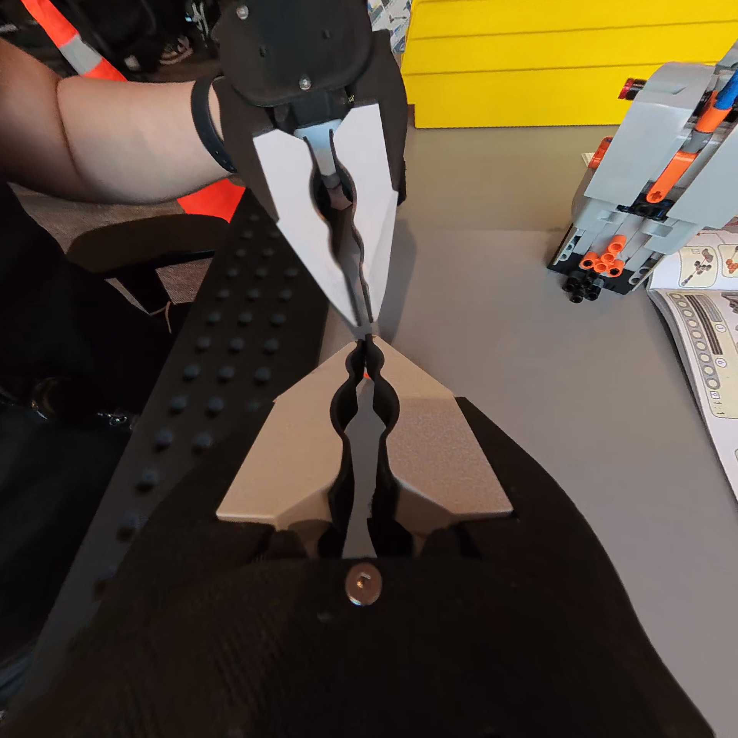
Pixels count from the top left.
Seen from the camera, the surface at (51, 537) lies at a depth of 7 in.
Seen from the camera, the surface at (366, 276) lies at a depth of 6 in.
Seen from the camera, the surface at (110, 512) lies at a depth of 6 in.
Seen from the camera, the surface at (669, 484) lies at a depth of 7 in.
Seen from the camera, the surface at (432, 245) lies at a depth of 10 in.
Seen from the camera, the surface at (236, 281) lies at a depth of 9 in.
